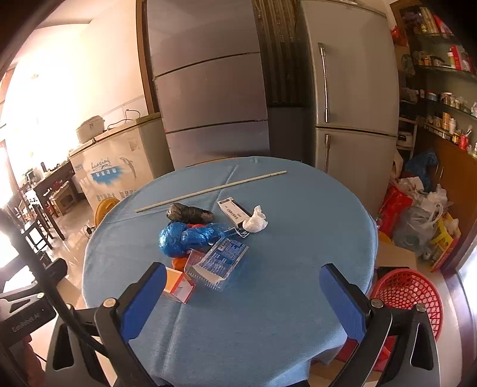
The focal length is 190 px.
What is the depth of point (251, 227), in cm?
41.3
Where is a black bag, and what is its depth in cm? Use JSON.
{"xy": [189, 212], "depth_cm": 44.0}
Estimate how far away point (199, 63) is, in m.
0.676
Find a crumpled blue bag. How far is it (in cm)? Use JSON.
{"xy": [187, 237], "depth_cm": 32.3}
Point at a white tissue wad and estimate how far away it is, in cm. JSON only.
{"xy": [255, 221], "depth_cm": 40.7}
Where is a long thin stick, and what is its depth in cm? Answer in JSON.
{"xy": [209, 190], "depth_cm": 62.3}
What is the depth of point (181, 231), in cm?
33.0
